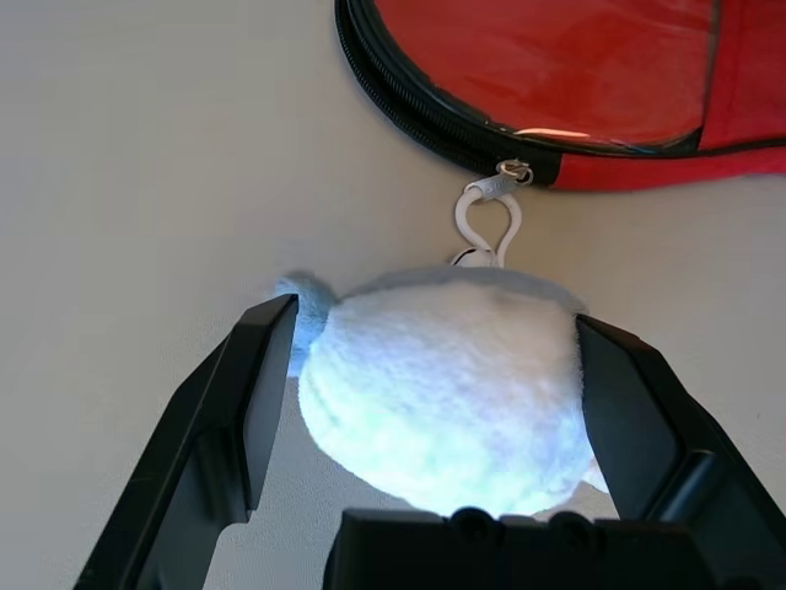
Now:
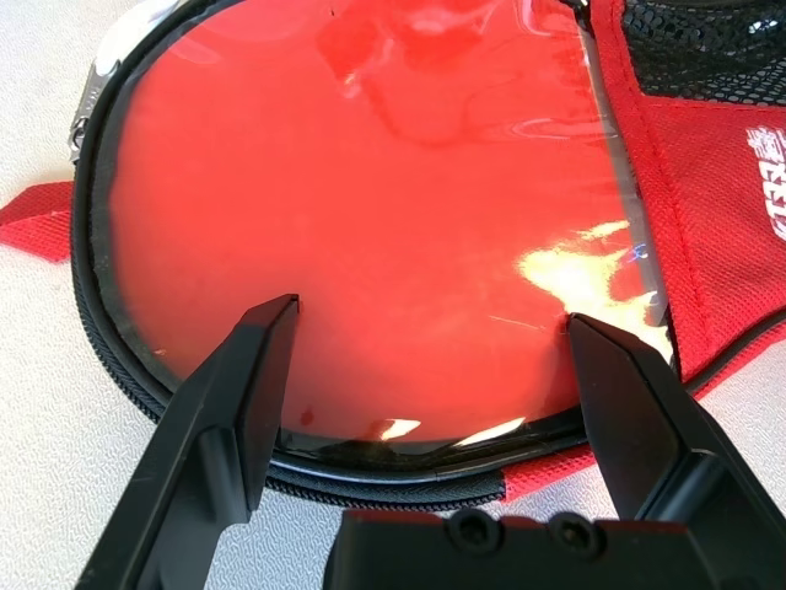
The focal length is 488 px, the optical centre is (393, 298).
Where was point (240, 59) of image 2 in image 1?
out of view
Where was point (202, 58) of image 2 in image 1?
out of view
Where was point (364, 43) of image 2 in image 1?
out of view
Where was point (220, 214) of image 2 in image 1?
out of view
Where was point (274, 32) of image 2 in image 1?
out of view
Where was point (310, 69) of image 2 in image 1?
out of view
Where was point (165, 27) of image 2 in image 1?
out of view
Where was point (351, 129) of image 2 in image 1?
out of view
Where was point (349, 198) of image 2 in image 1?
out of view
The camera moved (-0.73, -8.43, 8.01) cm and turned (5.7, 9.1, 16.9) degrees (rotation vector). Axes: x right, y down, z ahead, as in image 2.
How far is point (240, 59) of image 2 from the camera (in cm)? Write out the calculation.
In image 1: out of view, so can't triangulate
Depth ≈ 16.0 cm
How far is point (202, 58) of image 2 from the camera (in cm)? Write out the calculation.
In image 1: out of view, so can't triangulate
Depth ≈ 16.0 cm
